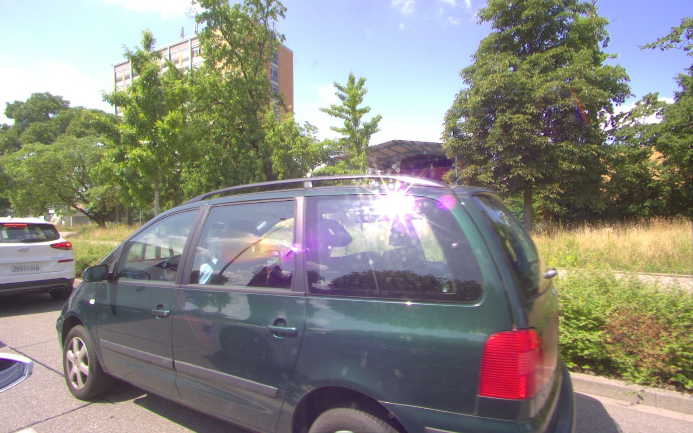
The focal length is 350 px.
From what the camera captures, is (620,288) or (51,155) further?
(51,155)

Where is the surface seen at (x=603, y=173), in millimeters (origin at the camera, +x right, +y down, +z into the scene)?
(9889, -1852, 13664)

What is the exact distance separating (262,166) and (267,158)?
99 cm

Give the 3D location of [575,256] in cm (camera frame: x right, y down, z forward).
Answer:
(588, 83, 910)

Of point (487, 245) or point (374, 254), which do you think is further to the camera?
point (374, 254)

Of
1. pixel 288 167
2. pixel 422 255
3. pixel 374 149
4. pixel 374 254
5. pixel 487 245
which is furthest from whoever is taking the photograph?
pixel 288 167

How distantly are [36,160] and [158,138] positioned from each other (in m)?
25.5

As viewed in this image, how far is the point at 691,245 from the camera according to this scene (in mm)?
9278

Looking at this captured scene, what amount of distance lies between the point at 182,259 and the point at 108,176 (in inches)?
774

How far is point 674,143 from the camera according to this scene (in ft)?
49.1

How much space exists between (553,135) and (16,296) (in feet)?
59.3

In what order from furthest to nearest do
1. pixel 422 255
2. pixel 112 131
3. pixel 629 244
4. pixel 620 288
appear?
pixel 629 244 > pixel 112 131 > pixel 620 288 > pixel 422 255

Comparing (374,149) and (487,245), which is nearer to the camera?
(487,245)

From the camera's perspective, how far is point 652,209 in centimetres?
1894

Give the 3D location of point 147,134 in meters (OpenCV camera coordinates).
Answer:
(-4.58, -1.95, 8.13)

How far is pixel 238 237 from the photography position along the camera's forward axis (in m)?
2.60

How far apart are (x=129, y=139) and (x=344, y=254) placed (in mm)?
7731

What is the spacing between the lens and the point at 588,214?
59.3 feet

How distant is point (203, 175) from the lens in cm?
2109

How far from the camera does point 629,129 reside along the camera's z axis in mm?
17023

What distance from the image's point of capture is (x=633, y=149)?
17.6 meters

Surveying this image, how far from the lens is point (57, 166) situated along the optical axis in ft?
93.2

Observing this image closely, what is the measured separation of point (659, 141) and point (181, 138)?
2187 cm
